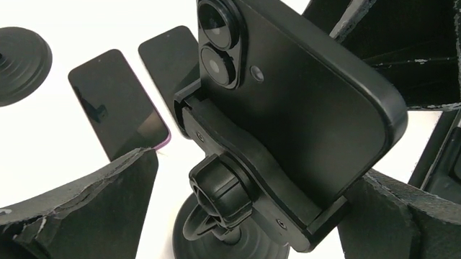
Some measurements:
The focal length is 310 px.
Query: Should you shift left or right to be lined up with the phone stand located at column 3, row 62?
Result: Left.
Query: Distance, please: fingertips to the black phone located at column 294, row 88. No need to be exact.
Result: Around 8 cm.
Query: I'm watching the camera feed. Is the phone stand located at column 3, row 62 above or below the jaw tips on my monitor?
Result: Above.
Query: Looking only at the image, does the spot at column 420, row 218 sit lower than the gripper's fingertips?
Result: Yes.
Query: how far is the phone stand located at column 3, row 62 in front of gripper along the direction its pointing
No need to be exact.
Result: Around 21 cm.
